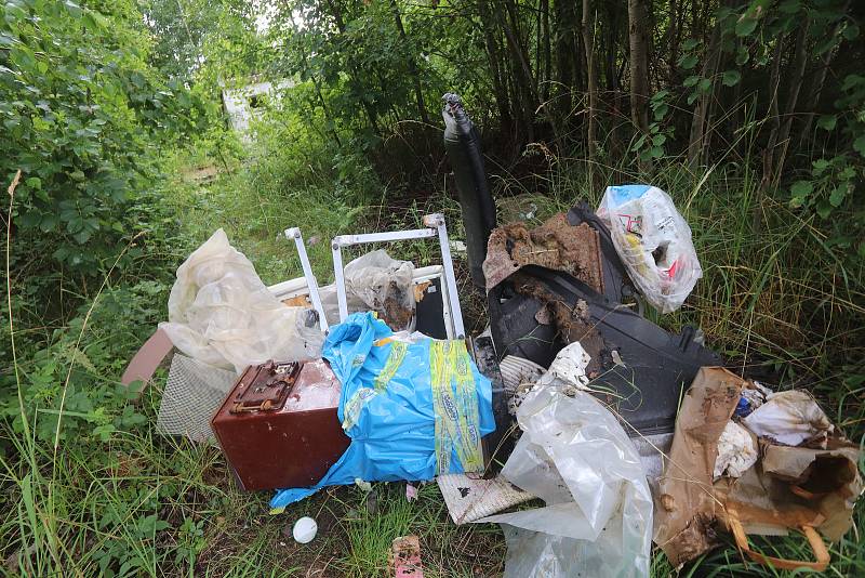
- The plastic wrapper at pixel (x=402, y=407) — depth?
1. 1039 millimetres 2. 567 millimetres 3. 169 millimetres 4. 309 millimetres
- 1
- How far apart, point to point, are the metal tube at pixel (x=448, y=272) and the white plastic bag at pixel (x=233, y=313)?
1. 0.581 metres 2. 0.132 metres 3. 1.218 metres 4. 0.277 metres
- 1
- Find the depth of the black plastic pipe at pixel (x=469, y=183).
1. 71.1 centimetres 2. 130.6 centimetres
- 2
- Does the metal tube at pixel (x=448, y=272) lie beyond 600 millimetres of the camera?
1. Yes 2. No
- 1
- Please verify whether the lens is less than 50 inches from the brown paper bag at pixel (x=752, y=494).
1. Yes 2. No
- 1
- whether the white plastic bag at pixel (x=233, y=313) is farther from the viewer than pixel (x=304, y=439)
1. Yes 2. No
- 1
